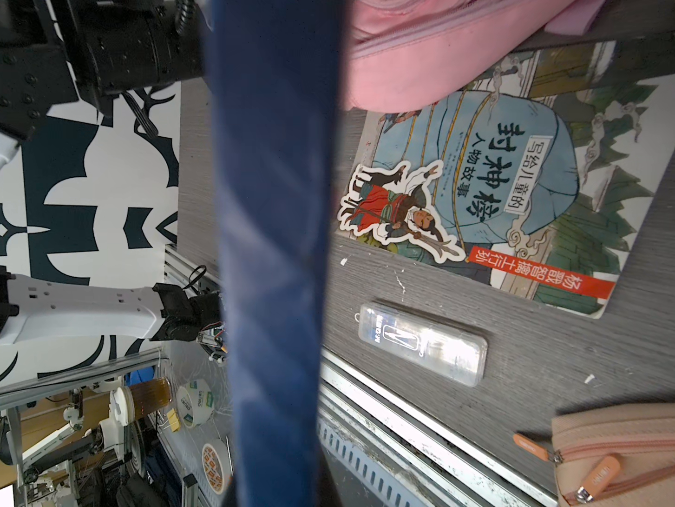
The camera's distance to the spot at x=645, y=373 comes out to 24.7 centimeters.
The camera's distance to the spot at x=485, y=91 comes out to 29.3 centimeters.
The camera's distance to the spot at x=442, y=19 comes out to 26.3 centimeters.
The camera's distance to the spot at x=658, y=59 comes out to 23.2 centimeters.
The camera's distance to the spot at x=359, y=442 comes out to 40.8 centimeters.
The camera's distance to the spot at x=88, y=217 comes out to 62.9 centimeters.
